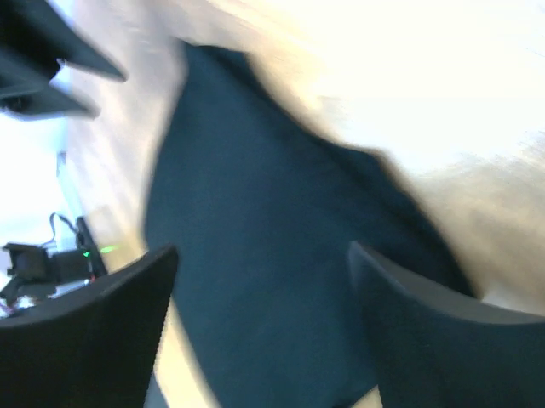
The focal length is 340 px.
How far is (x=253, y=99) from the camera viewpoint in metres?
0.242

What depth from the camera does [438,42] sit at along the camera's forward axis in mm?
154

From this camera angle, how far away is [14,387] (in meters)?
0.062

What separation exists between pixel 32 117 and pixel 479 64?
0.294 metres

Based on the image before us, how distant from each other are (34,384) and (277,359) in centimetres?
19.4

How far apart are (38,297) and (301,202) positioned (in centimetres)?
57.3

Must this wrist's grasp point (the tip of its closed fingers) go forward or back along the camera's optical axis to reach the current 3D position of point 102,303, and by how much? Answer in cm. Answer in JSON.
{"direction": "back", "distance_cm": 6.1}

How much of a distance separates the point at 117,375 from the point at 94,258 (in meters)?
0.592

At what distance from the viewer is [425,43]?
158 millimetres

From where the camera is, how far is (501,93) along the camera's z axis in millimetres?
139

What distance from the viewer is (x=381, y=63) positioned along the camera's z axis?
0.576 ft

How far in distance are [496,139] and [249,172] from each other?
0.147 meters

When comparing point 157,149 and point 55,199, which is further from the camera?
point 55,199

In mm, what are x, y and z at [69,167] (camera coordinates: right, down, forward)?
(-424, -80, 690)

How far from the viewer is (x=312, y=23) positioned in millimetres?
204

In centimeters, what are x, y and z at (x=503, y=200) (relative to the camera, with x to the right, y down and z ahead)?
(9.9, -0.3, 14.4)

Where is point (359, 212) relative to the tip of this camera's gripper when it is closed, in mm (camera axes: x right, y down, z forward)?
(50, -16, 29)

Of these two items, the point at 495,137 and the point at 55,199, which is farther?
the point at 55,199

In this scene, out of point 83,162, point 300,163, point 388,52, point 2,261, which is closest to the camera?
point 388,52

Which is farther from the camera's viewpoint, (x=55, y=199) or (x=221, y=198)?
(x=55, y=199)

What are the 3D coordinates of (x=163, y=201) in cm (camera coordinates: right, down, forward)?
(-11.9, -0.6, 36.4)

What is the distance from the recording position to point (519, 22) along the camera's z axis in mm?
132

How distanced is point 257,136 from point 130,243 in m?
0.335

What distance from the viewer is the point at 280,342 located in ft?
0.759

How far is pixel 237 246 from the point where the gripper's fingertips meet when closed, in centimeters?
10.9

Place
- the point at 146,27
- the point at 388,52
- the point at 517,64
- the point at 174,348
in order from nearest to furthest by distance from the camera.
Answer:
the point at 517,64 → the point at 388,52 → the point at 146,27 → the point at 174,348

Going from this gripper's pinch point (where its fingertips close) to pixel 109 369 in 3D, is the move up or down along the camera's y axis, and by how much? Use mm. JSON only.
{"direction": "down", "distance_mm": 26}
